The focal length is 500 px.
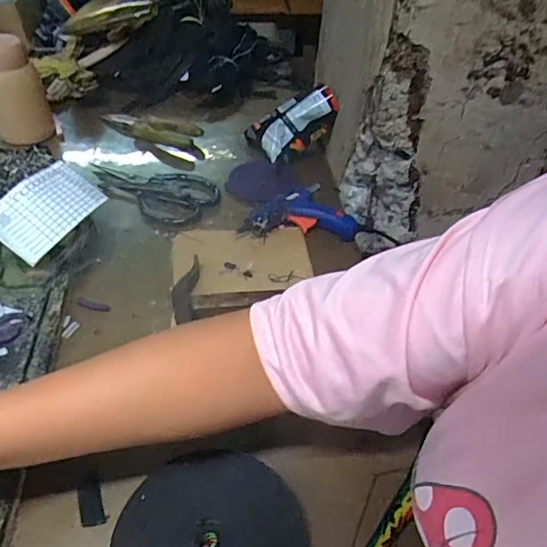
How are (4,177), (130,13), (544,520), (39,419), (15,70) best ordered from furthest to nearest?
(130,13) > (15,70) > (4,177) > (39,419) > (544,520)

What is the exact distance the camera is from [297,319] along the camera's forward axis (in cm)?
29.9

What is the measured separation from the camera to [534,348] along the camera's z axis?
9.23 inches

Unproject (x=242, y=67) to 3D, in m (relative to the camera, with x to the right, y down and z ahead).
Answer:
(-0.054, -0.357, 0.868)

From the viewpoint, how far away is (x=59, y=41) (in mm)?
940

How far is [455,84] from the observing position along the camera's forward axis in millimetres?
494

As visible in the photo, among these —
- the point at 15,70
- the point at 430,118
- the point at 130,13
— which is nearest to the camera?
the point at 430,118

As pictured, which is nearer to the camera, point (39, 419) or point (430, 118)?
point (39, 419)

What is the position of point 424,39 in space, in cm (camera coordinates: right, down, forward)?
(13.8, -21.4, 46.0)

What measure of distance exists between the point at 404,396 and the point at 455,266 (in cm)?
8.1

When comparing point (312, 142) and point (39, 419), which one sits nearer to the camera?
point (39, 419)

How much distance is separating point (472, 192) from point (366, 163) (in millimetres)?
128

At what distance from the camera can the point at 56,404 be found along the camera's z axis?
11.51 inches

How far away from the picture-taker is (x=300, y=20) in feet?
3.88

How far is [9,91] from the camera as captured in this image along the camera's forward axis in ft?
2.24

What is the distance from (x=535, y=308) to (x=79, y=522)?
13.32 inches

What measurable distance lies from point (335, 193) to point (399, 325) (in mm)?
444

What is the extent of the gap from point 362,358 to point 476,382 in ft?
0.20

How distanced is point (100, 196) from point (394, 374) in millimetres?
365

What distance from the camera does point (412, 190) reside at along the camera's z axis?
0.58 meters

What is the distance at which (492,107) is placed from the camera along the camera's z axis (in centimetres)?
51.3

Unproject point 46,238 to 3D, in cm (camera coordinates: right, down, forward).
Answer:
(-21.1, -3.3, 46.6)

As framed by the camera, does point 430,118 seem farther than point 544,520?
Yes
